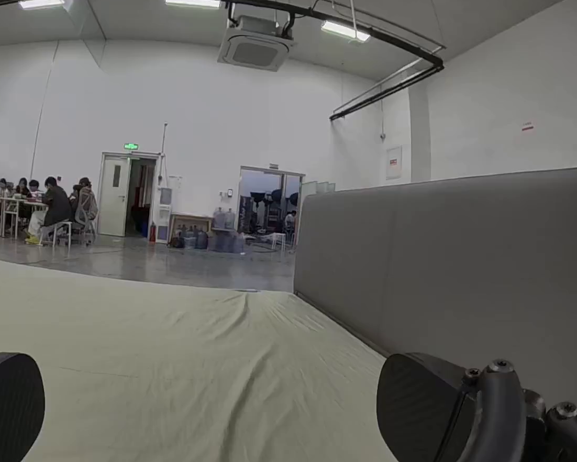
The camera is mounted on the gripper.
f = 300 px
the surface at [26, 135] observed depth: 5.1 m
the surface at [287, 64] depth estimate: 7.4 m
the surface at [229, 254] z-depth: 6.3 m
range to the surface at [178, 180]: 6.7 m
